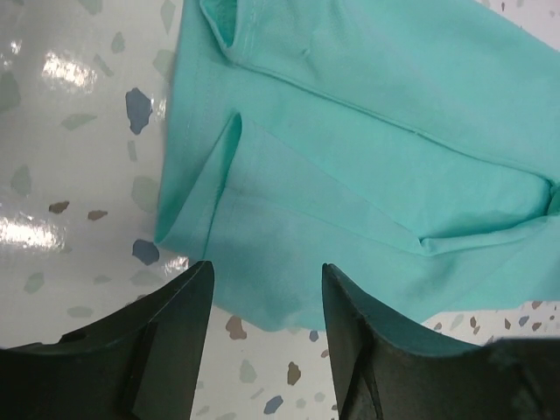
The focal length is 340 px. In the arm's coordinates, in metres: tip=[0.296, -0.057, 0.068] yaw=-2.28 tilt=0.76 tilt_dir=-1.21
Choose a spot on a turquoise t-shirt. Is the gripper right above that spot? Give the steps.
Turquoise t-shirt: at (367, 131)
Spot straight below the gripper: (233, 241)
Error right in the picture: about 0.099 m
Error up in the picture: about 0.063 m
Picture right, in the arm's axes = (cos(yaw), sin(yaw)) = (cos(-2.28), sin(-2.28)) = (-0.651, -0.759)
Picture up, in the arm's axes = (-sin(yaw), cos(yaw)) = (0.759, -0.651)
Move = error right * picture right + error up * picture up = 0.099 * (-0.651, -0.759) + 0.063 * (0.759, -0.651) = (-0.017, -0.116) m
New position = tip + move = (0.296, -0.057) + (-0.017, -0.116) = (0.279, -0.173) m
Distance to move = sqrt((-0.017)^2 + (-0.116)^2) = 0.117 m
Lined up (within 0.02 m)? 0.117 >= 0.02, so no
